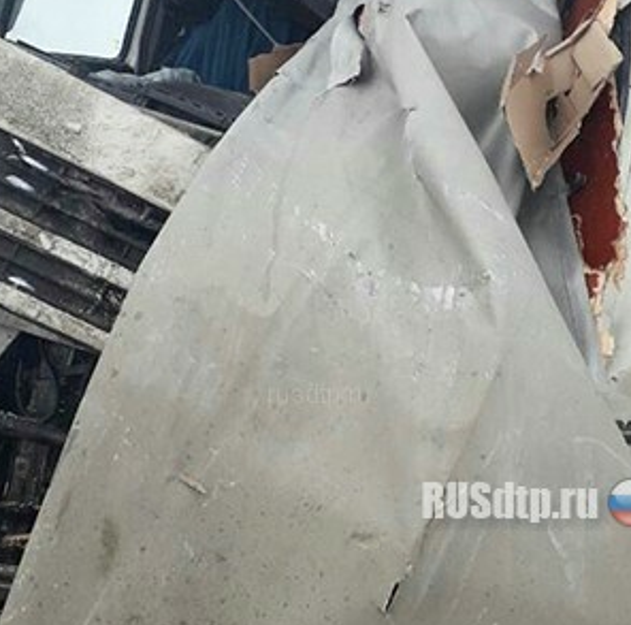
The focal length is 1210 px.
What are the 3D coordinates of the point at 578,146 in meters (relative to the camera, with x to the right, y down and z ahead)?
(0.62, -0.39, 2.79)

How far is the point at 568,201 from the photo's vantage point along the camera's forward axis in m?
2.75

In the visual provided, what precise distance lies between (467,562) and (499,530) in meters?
0.08

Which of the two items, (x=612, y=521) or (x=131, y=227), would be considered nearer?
(x=612, y=521)

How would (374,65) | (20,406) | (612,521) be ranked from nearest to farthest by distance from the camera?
1. (612,521)
2. (374,65)
3. (20,406)

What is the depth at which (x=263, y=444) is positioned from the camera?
2.21m

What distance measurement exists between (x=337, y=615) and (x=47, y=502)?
64 cm

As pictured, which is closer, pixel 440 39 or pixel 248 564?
pixel 248 564

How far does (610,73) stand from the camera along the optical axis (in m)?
2.64

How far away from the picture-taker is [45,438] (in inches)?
116

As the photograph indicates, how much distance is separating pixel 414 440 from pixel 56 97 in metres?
1.27

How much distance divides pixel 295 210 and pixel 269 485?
533 mm

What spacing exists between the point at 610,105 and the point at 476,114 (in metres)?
0.38

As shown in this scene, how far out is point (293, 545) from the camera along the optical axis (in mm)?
2128

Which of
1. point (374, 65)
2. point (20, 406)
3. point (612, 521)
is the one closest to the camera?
point (612, 521)

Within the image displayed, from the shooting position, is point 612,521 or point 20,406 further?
point 20,406

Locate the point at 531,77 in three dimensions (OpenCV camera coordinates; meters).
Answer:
(0.46, -0.50, 2.52)

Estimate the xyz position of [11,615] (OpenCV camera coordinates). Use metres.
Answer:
(-0.56, 0.56, 2.36)

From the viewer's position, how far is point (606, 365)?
8.68 feet

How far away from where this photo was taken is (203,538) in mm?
2212

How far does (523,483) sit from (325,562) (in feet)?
1.19

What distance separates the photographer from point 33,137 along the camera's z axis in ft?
9.20

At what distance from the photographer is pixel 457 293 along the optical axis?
2171mm
